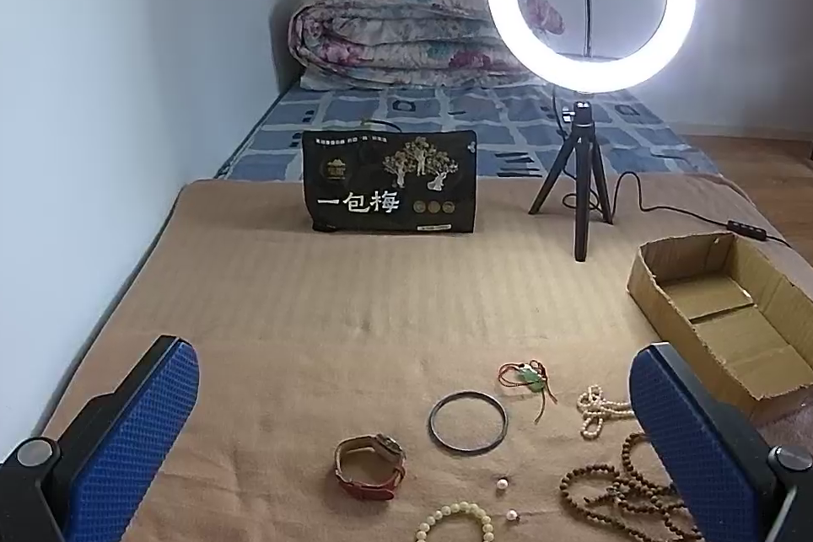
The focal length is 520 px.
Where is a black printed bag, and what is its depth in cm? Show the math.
Location: (391, 182)
Endpoints: (303, 182), (476, 182)
Size in the image = 476 - 303 = 173 px
True size ≈ 23.7 cm
Depth = focal length * true size / size in the image = 520 * 23.7 / 173 = 71.2 cm
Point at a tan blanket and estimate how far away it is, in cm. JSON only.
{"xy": [280, 337], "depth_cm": 53.7}
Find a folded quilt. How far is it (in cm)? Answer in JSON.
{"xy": [408, 27], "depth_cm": 134.6}
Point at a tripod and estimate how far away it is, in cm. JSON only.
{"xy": [588, 0], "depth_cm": 58.1}
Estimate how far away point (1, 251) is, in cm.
38.3
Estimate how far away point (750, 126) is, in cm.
195.3
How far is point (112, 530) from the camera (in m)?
0.066
